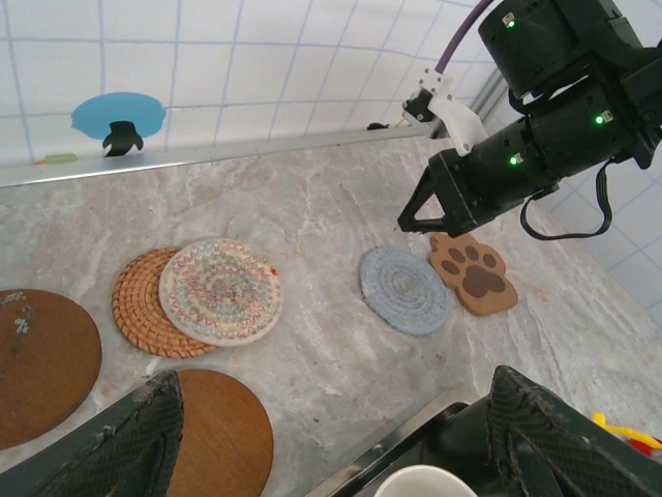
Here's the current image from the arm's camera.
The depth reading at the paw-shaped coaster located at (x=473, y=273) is 490 millimeters.
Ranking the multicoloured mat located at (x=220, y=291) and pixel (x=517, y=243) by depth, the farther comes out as pixel (x=517, y=243).
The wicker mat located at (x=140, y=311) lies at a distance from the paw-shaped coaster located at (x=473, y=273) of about 366 millimeters.
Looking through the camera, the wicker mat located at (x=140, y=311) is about 323 millimeters away.
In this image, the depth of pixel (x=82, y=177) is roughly 390 millimeters.
